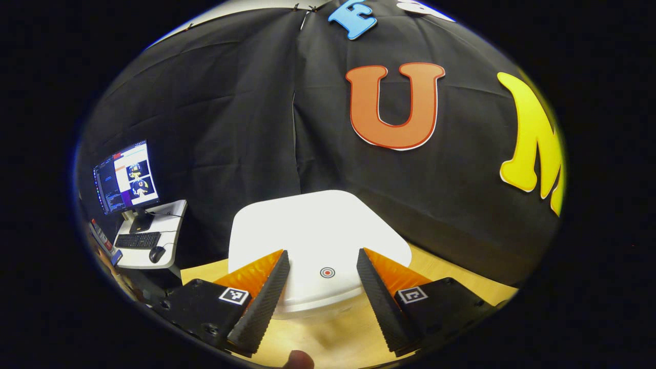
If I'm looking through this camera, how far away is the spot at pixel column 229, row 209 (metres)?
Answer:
0.748
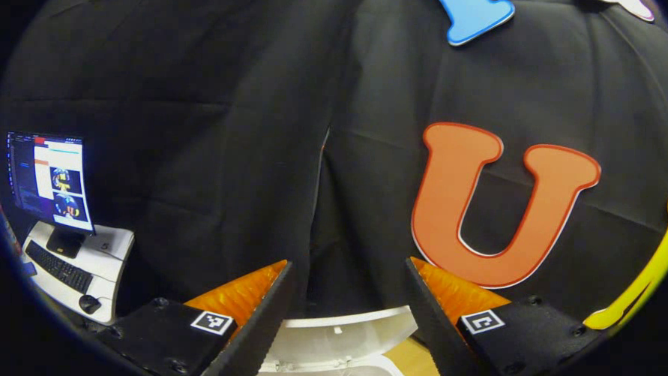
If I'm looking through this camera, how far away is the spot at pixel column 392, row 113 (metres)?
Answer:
0.430
